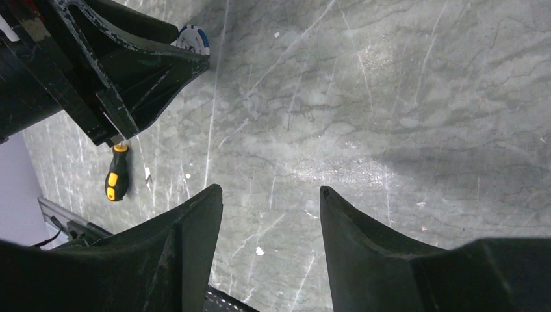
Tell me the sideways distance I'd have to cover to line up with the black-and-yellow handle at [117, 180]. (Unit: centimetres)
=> Left: 20.1 centimetres
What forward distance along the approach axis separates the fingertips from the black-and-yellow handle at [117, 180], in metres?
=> Approximately 0.121 metres
